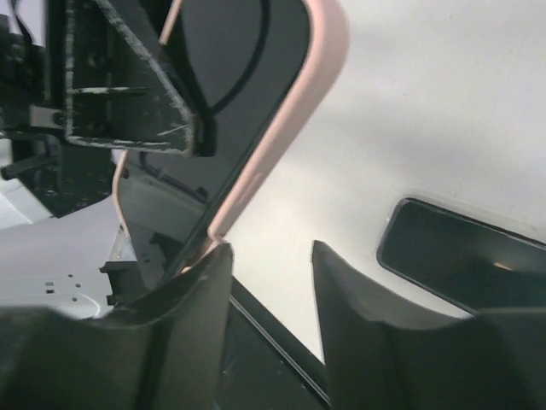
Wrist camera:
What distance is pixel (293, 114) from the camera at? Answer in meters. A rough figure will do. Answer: It's about 0.09 m away.
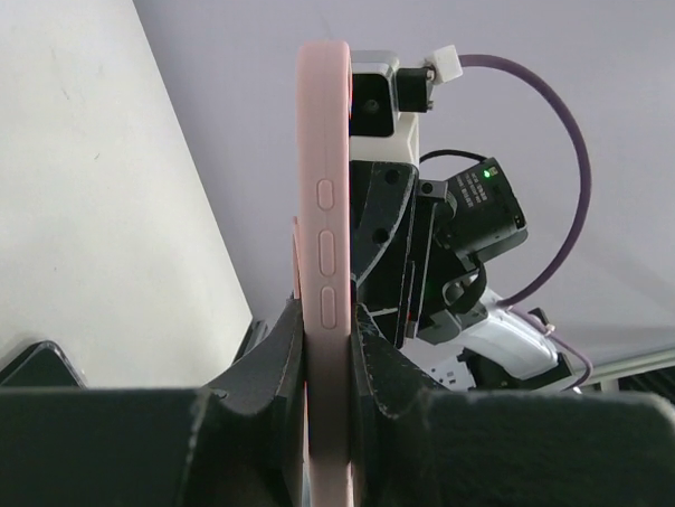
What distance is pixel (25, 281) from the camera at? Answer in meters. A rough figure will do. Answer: It's about 0.33 m away.
